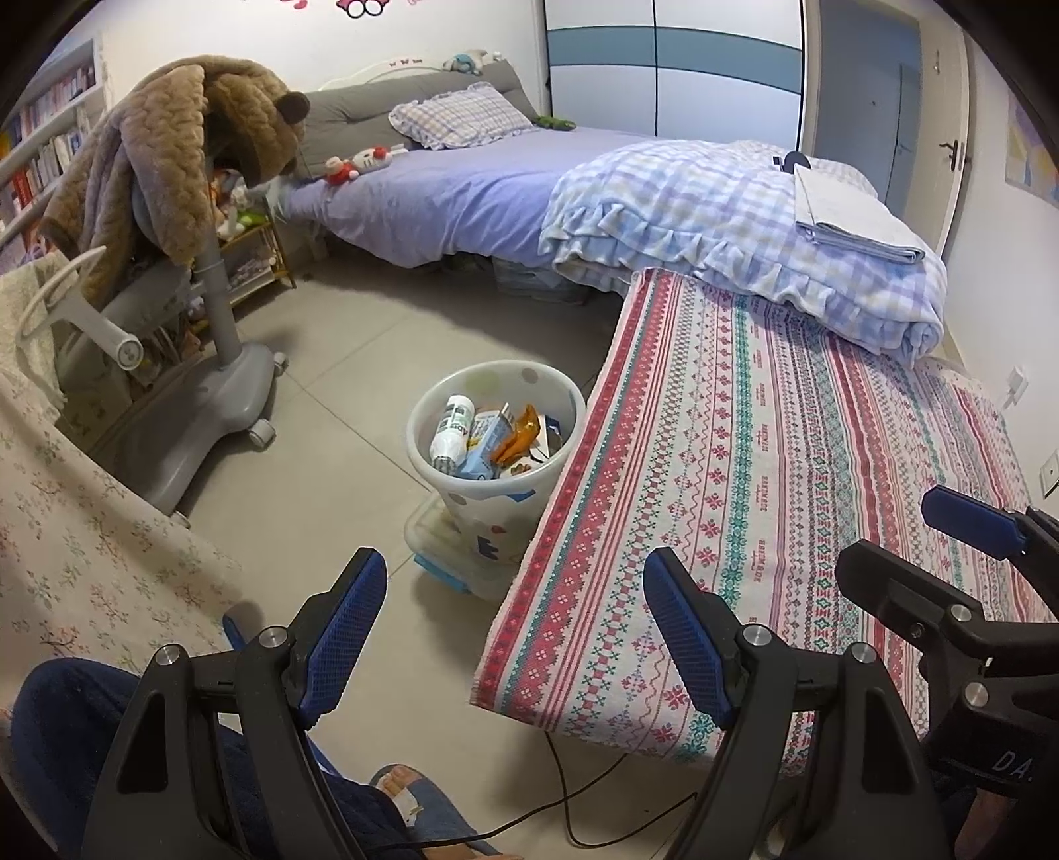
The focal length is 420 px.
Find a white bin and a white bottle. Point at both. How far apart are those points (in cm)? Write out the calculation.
White bin: pixel (498, 515), depth ≈ 40.9 cm
White bottle: pixel (454, 431), depth ≈ 44.0 cm
Offset in the image plane ≈ 9.5 cm
Depth offset = 44.0 − 40.9 = 3.1 cm
Total distance = √(offset in the image plane² + depth offset²) = √(9.5² + 3.1²) = 10.0 cm
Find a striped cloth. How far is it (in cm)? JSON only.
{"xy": [748, 440], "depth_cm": 35.7}
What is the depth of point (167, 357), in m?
1.037
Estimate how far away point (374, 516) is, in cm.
72.4
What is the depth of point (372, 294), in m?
1.289
